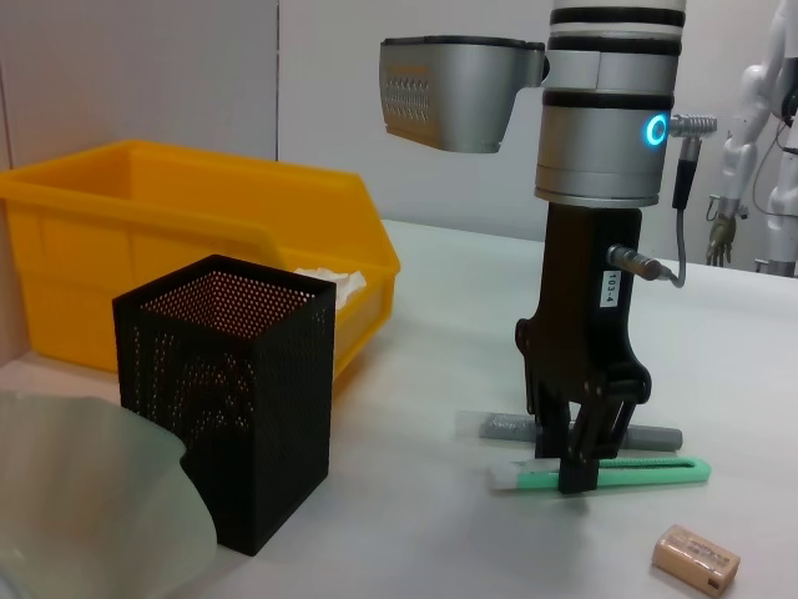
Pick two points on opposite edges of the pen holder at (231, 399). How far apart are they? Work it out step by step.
Actual span ≈ 9.9 cm
Opposite edges: (121, 400), (331, 409)
Span in pixels = √((331 - 121)² + (409 - 400)²) = 210 px
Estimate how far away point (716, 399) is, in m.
0.51
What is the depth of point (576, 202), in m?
0.32
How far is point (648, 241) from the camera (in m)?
2.43
